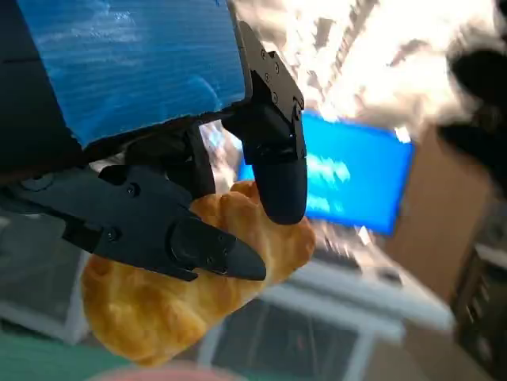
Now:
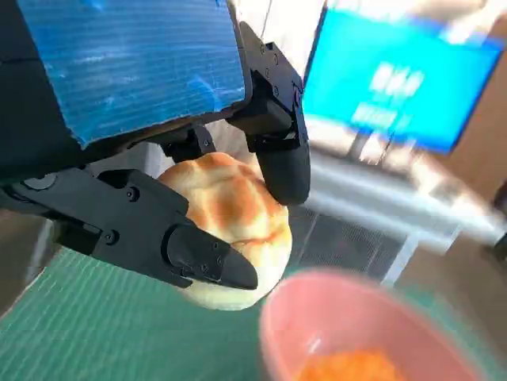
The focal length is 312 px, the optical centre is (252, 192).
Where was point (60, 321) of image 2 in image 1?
out of view
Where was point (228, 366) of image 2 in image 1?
out of view
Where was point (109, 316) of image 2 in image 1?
out of view
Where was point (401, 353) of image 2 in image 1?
out of view
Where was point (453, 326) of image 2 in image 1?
out of view
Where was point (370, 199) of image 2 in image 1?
[313, 289]
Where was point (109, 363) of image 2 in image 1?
out of view
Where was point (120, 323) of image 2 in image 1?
out of view
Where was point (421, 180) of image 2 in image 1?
[366, 267]
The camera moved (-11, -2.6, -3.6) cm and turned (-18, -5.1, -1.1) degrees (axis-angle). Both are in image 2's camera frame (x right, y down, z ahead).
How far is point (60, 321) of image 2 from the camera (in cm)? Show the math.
In image 1: out of view, so can't triangulate
Estimated depth ≈ 29.0 cm
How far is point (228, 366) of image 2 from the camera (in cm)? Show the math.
In image 1: out of view, so can't triangulate
Estimated depth ≈ 30.2 cm
